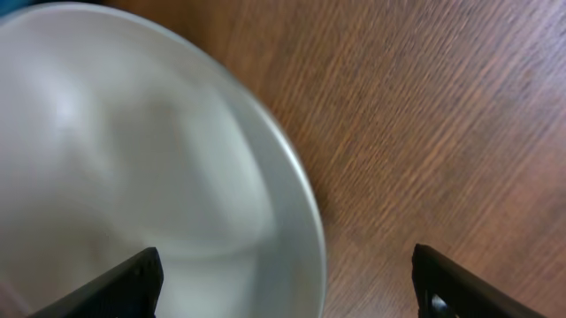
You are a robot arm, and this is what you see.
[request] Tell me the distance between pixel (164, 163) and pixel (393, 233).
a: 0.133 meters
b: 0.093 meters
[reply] a
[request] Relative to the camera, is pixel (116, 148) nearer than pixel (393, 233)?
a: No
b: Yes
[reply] a
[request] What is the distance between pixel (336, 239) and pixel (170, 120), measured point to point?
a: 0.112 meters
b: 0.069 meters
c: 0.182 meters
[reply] a
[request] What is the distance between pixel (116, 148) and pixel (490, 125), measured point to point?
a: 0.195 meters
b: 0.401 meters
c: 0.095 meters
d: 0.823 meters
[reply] a
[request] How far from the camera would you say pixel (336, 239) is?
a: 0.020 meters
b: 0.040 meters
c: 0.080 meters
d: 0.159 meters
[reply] d
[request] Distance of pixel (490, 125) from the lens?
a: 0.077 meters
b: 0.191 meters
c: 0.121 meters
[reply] c
